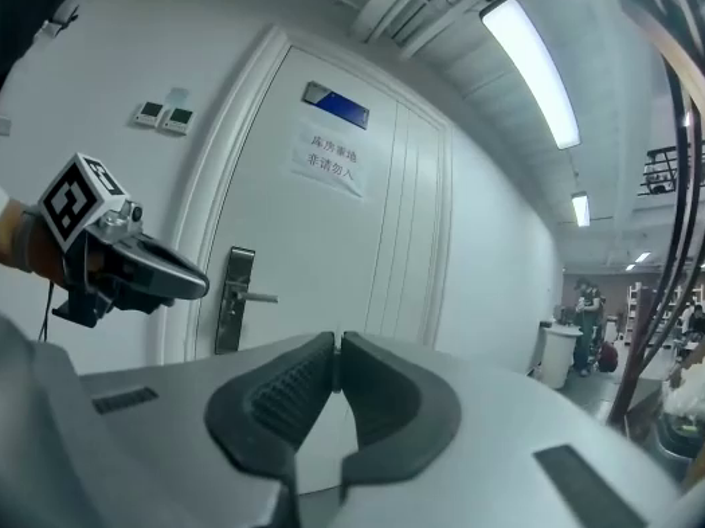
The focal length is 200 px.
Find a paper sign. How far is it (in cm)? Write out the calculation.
Pixel: (329, 157)
Edges: (292, 145), (364, 169)
Size in the image = sqrt((364 - 292)**2 + (169 - 145)**2) = 76 px
Physical size ~ 29.3 cm
Depth = focal length * physical size / size in the image = 200 * 29.3 / 76 = 77.1 cm
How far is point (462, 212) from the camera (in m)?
1.109
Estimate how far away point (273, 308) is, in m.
0.611
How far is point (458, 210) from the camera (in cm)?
108.9
